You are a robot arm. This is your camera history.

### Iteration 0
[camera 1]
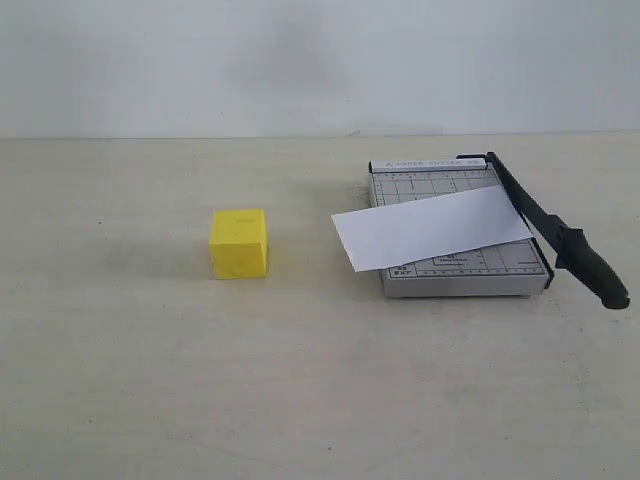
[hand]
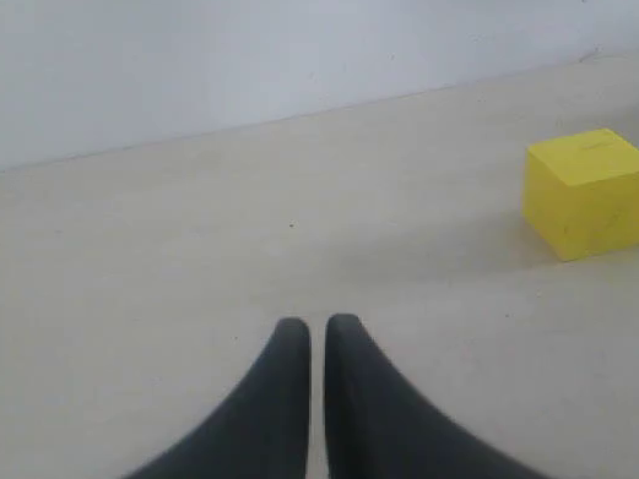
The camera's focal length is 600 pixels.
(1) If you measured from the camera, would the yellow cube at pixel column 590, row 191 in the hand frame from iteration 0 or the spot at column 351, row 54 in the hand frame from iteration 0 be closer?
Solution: yellow cube at pixel column 590, row 191 in the hand frame from iteration 0

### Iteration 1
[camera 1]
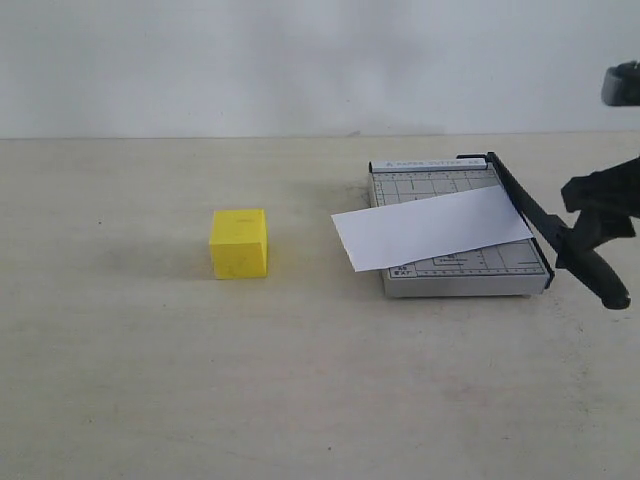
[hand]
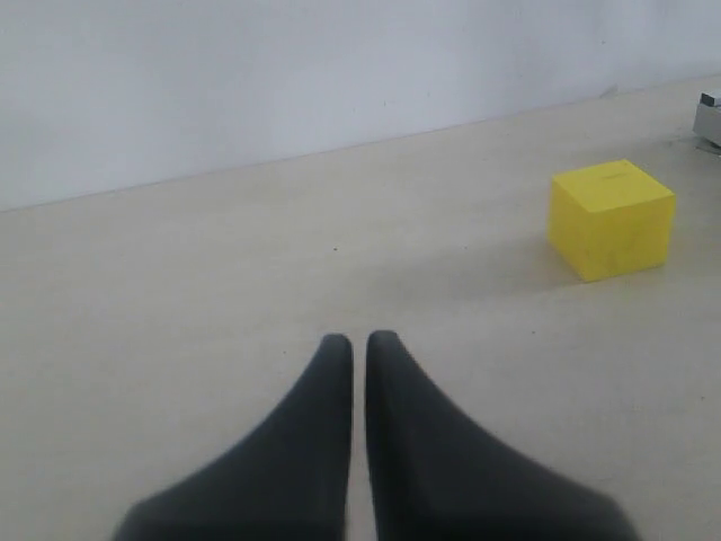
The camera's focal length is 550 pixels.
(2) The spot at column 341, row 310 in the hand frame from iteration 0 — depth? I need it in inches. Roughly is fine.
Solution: 15
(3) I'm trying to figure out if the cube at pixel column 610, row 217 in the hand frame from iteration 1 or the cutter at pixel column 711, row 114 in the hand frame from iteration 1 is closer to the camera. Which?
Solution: cube
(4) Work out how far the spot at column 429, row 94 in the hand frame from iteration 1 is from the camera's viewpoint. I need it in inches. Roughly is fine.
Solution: 26
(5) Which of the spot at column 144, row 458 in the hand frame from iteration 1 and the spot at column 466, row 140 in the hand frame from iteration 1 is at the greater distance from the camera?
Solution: spot at column 466, row 140 in the hand frame from iteration 1
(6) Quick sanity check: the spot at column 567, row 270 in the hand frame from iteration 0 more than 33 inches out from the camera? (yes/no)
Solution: No.
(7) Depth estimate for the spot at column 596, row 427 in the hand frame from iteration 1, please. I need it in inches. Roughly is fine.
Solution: 12
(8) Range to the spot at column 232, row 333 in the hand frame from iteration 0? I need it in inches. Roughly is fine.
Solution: 15
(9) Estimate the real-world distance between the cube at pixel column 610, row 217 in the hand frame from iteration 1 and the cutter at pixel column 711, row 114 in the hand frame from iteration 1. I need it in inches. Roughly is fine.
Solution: 10
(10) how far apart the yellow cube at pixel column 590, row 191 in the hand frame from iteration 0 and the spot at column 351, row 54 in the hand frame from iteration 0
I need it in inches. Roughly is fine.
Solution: 14
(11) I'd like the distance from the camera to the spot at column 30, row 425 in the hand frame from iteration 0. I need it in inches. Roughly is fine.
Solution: 14
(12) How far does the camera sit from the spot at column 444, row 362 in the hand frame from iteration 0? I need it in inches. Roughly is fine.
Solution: 13
